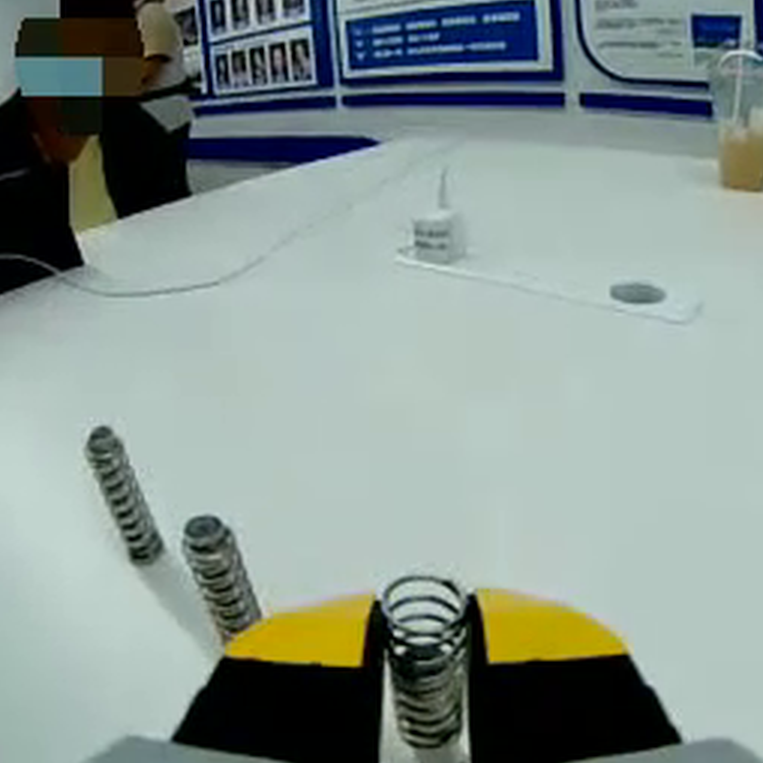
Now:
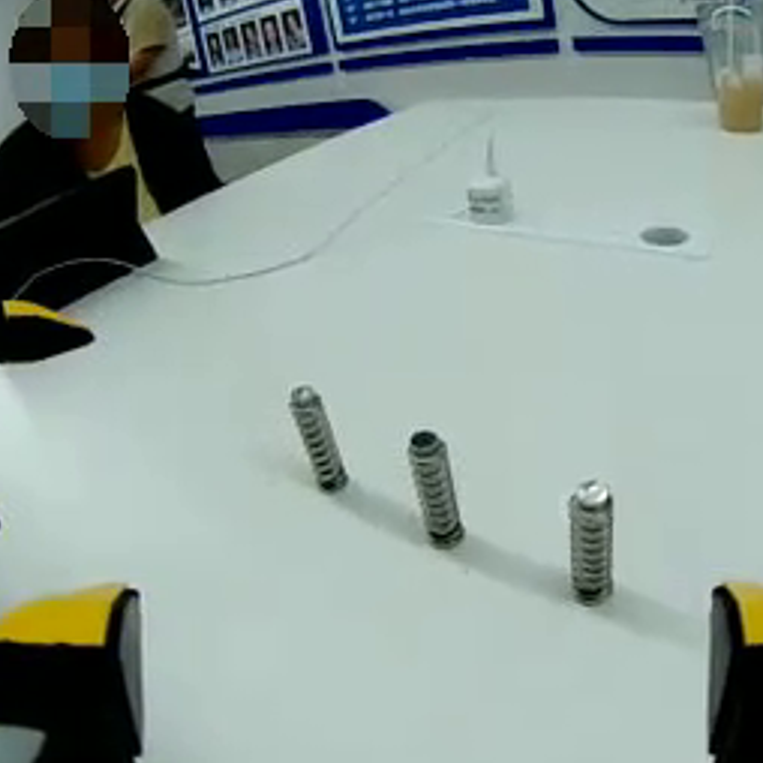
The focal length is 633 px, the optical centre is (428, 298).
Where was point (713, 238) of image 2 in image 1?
[690, 301]
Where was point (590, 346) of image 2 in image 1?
[514, 418]
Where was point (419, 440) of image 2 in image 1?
[195, 527]
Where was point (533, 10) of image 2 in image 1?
[542, 61]
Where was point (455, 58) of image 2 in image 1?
[459, 104]
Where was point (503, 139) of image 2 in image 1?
[471, 174]
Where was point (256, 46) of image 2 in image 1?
[263, 72]
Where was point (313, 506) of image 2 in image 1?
[119, 576]
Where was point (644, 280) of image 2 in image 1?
[597, 338]
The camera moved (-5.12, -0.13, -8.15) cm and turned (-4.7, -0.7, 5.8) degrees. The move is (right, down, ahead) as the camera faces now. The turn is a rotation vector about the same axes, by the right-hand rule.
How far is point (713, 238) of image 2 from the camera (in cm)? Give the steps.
Match in image 1: (690, 301)
Lens distortion: too large to triangulate
Depth by eye ≈ 49.5 cm
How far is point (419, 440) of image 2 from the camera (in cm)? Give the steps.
Match in image 1: (195, 527)
Lens distortion: too large to triangulate
Depth by eye ≈ 25.0 cm
